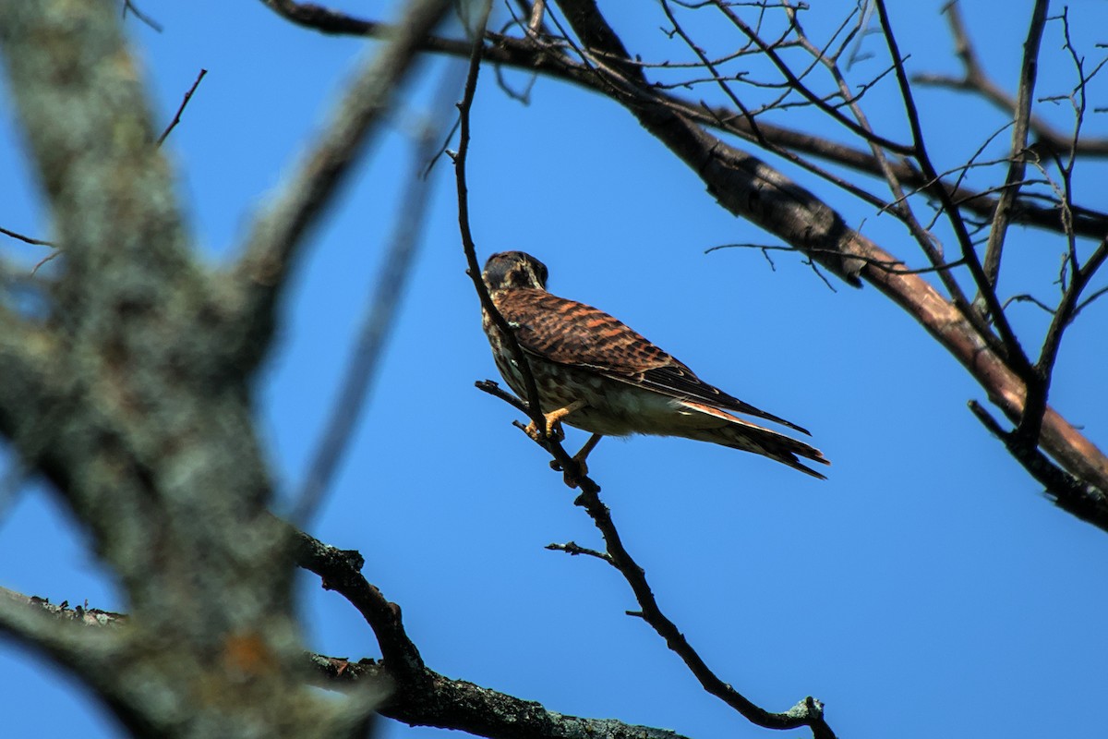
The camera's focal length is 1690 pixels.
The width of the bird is 8.9 centimeters.
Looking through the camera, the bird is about 106.0 centimeters away.
